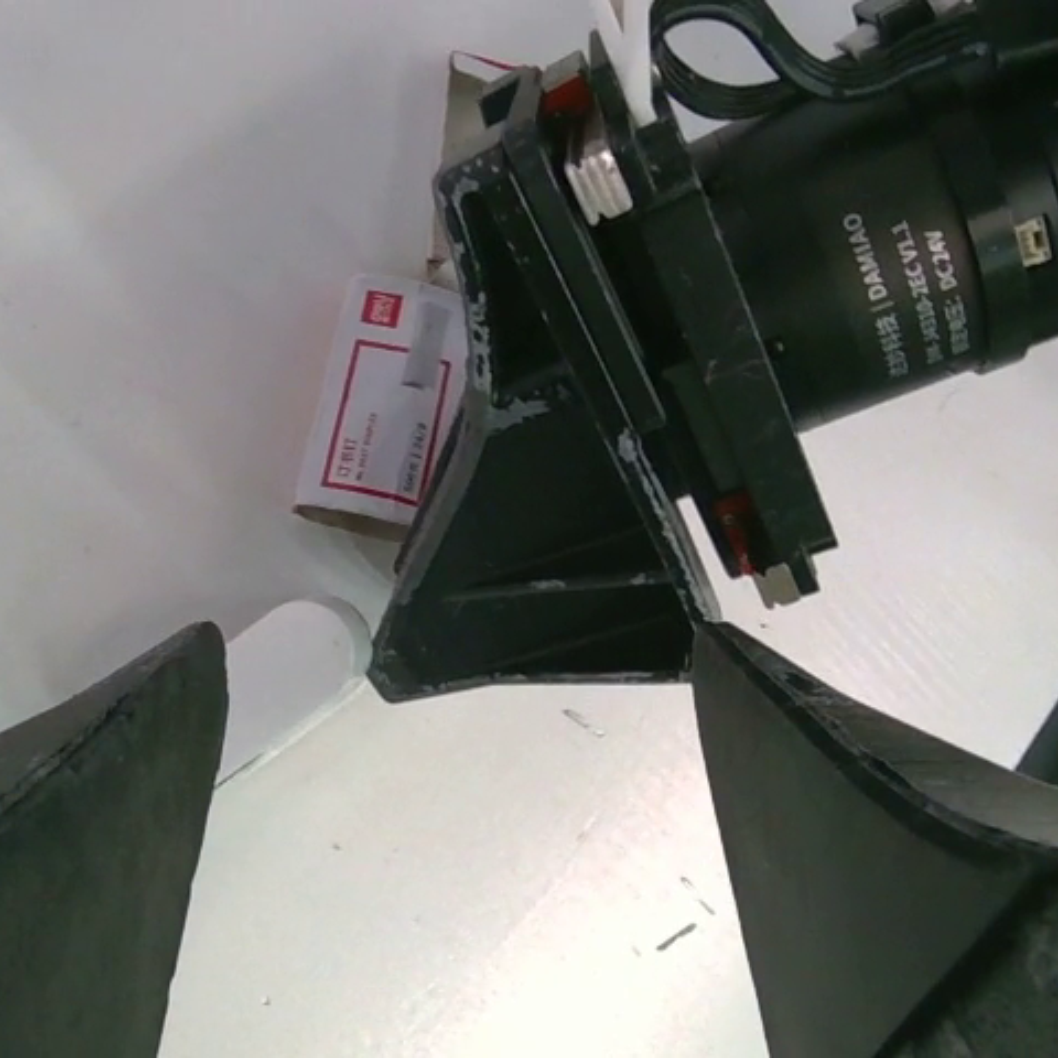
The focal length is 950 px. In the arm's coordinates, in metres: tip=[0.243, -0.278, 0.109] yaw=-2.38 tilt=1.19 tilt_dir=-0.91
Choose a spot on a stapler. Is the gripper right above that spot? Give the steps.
Stapler: at (292, 662)
Spot straight below the gripper: (392, 694)
Gap right in the image ≈ -0.022 m
Gap up in the image ≈ 0.006 m
Image right, in the arm's axes = (cos(yaw), sin(yaw)) = (cos(-2.38), sin(-2.38)) = (-0.724, -0.690)
Image up, in the arm's axes = (-sin(yaw), cos(yaw)) = (0.690, -0.724)
Move = gap right × image right + gap up × image up = -0.022 × (-0.724, -0.690) + 0.006 × (0.690, -0.724) = (0.020, 0.011) m
Target = tip + move = (0.243, -0.278) + (0.020, 0.011) = (0.263, -0.267) m
Distance to move = √(0.020² + 0.011²) = 0.023 m
Lined up (within 0.02 m)? 0.023 ≥ 0.02, so no
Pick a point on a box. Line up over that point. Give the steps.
Box: at (380, 397)
Spot straight below the gripper: (392, 694)
Gap right in the image ≈ -0.001 m
Gap up in the image ≈ 0.078 m
Image right, in the arm's axes = (cos(yaw), sin(yaw)) = (cos(-2.38), sin(-2.38)) = (-0.724, -0.690)
Image up, in the arm's axes = (-sin(yaw), cos(yaw)) = (0.690, -0.724)
Move = gap right × image right + gap up × image up = -0.001 × (-0.724, -0.690) + 0.078 × (0.690, -0.724) = (0.055, -0.056) m
Target = tip + move = (0.243, -0.278) + (0.055, -0.056) = (0.298, -0.334) m
Distance to move = √(0.055² + (-0.056)²) = 0.078 m
Lined up already (within 0.02 m)? 0.078 ≥ 0.02, so no
